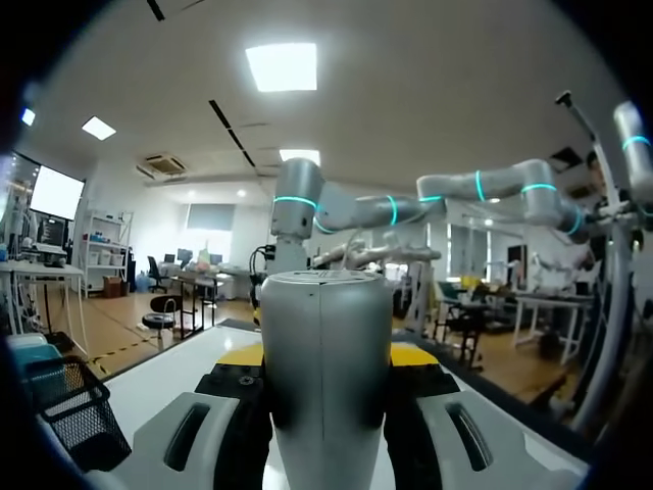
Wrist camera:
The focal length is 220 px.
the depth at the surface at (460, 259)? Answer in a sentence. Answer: I'd say 4.20m.
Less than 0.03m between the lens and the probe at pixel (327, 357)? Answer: No
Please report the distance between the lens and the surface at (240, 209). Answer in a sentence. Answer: It's roughly 4.67m from the lens.
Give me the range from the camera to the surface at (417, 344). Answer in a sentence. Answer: The camera is 0.57m from the surface at (417, 344).
